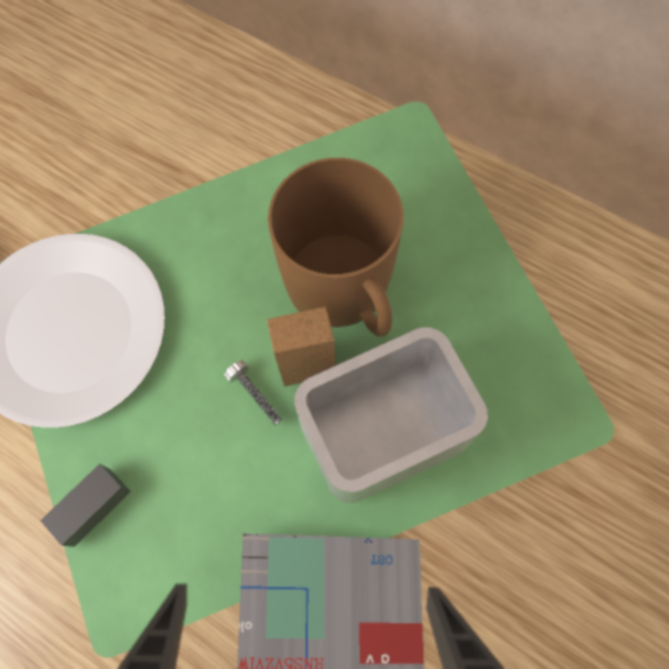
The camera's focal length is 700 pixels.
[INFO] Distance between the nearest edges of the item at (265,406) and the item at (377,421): 1.3 cm
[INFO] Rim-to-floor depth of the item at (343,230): 10.4 cm
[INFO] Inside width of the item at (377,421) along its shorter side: 6.6 cm
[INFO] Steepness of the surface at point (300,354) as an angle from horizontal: 89 degrees
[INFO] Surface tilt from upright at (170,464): 90 degrees
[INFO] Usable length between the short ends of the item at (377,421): 9.8 cm
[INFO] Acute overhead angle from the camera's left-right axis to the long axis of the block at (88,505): 46 degrees
